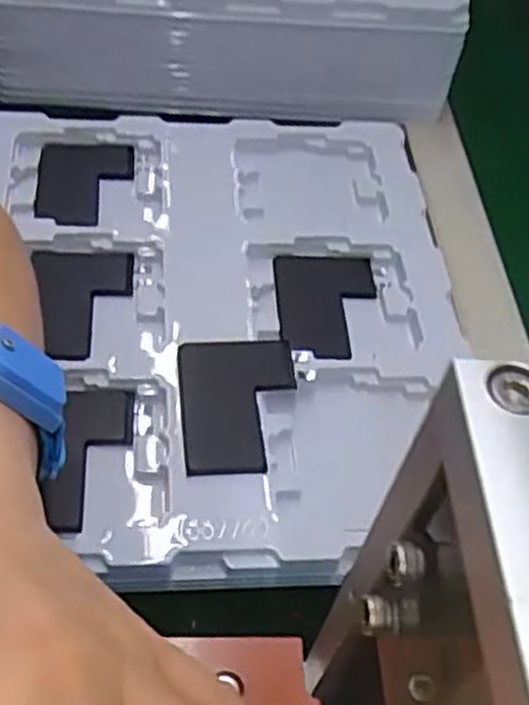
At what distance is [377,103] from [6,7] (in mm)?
258

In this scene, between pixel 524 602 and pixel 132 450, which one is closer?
pixel 524 602

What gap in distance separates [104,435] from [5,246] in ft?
0.328

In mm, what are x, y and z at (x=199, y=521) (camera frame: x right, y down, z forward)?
(-29, 76, 354)

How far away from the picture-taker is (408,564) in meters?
0.144

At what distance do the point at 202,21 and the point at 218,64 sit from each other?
3.1 centimetres

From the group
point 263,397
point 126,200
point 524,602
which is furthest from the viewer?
point 126,200

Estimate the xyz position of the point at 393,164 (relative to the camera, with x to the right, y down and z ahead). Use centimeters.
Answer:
(8.4, -12.2, 53.7)

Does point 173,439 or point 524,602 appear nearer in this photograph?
point 524,602

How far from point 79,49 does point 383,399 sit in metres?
0.326

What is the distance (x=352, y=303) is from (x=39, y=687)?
33.0 centimetres

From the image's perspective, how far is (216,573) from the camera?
1.146 feet

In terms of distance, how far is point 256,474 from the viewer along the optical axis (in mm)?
368

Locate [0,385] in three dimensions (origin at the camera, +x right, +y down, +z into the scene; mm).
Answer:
(-84, 10, 251)

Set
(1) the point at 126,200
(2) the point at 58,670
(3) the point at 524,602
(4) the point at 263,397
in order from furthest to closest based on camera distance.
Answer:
1. (1) the point at 126,200
2. (4) the point at 263,397
3. (2) the point at 58,670
4. (3) the point at 524,602

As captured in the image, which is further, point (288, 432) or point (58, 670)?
point (288, 432)

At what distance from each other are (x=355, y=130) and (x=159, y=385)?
9.63 inches

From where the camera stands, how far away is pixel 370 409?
418mm

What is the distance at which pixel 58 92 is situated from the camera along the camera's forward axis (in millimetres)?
565

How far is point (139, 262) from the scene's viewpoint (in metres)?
0.460

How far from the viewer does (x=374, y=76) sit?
1.862ft

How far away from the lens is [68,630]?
0.590 feet

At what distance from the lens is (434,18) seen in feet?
1.748
